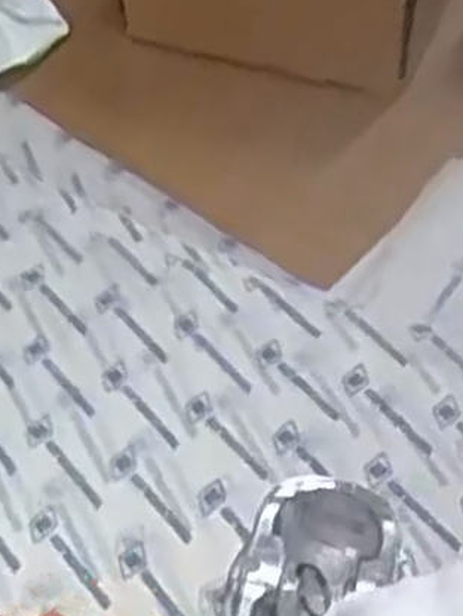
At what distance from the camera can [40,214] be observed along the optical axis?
0.635 metres

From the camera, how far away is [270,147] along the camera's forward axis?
0.718 metres

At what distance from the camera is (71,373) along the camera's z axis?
0.567 meters

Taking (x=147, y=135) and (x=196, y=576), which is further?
(x=147, y=135)

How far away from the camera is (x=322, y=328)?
56.8 cm

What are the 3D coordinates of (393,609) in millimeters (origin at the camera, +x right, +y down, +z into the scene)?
(43, 79, 294)

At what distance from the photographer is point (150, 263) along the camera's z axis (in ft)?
1.997

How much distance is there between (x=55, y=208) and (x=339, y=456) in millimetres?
228

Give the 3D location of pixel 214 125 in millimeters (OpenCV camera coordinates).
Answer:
(-11, -118, 726)

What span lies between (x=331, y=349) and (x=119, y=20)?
0.309 m

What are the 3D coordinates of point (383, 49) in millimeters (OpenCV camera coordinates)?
(95, -161, 697)

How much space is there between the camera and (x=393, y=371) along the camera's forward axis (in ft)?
1.809

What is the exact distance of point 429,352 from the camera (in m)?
0.556

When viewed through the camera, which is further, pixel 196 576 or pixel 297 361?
pixel 297 361

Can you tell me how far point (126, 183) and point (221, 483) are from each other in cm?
21.9

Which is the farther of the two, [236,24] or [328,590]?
[236,24]

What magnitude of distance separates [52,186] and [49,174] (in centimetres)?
1.2

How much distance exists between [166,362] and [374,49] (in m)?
0.259

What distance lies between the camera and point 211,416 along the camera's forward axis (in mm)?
548

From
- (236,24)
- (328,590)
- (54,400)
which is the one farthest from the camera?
(236,24)

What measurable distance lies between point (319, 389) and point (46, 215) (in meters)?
0.194

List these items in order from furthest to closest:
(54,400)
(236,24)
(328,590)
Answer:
1. (236,24)
2. (54,400)
3. (328,590)

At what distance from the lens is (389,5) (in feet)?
2.194
